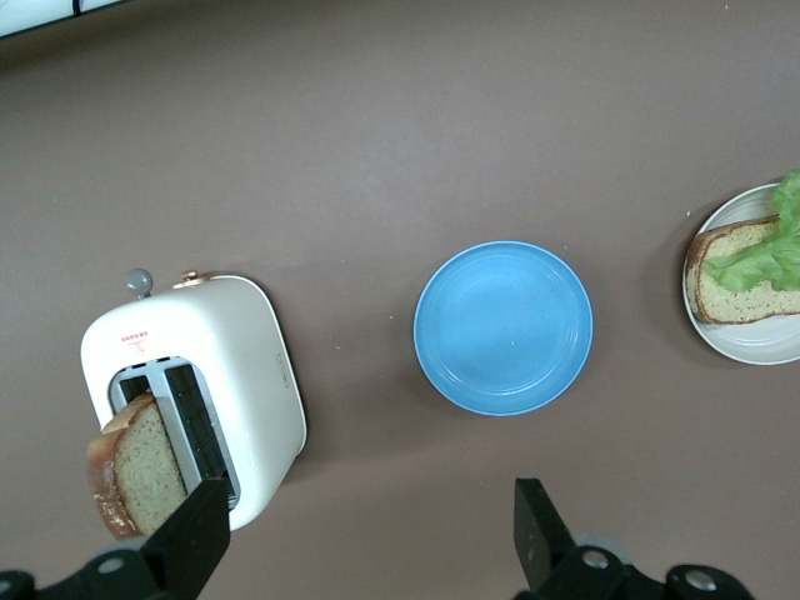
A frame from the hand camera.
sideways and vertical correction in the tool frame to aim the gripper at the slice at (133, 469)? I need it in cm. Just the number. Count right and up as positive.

-20.1, -8.4

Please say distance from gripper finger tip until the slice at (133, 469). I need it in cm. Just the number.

29.7

